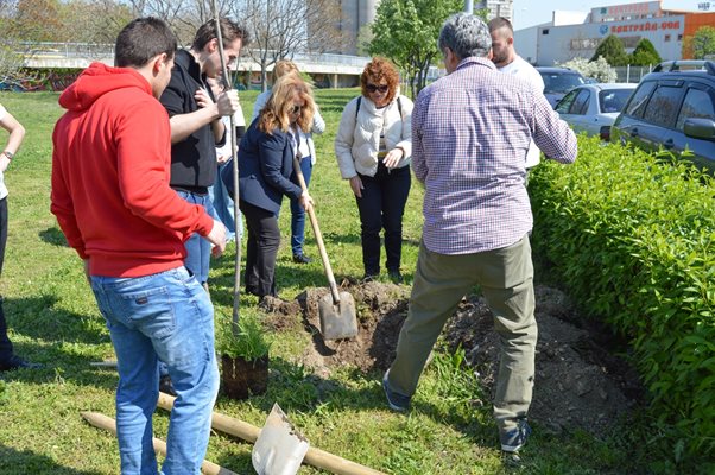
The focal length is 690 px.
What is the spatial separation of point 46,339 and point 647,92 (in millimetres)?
6825

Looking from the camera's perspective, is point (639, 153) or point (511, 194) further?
point (639, 153)

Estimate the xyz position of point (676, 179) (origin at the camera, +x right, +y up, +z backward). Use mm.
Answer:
(2096, 379, -4531)

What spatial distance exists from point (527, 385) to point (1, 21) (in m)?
14.9

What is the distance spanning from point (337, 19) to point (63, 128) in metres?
42.7

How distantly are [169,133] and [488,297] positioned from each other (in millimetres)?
1770

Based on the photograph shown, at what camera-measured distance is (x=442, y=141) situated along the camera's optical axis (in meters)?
3.27

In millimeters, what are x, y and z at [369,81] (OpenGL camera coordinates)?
(96, 1203, -5312)

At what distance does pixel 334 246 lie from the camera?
7371 mm

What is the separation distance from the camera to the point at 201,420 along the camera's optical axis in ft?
9.39

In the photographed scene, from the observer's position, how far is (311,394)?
13.4ft

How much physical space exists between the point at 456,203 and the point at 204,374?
1.39 m

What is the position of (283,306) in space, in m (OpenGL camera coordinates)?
(-0.56, -0.52, -5.17)

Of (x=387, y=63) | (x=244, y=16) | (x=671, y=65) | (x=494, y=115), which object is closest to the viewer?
(x=494, y=115)

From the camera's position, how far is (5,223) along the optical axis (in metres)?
4.29

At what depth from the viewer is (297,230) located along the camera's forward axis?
6.84 metres

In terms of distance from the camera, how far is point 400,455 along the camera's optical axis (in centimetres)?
347

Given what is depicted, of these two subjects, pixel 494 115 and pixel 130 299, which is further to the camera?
pixel 494 115

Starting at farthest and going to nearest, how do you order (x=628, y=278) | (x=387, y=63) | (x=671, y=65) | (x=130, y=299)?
(x=671, y=65) > (x=387, y=63) > (x=628, y=278) > (x=130, y=299)

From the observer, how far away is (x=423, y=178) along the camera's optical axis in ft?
11.8

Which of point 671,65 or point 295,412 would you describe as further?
point 671,65

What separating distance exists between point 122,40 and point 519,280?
2.05 metres

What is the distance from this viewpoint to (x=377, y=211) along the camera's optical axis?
5.73m
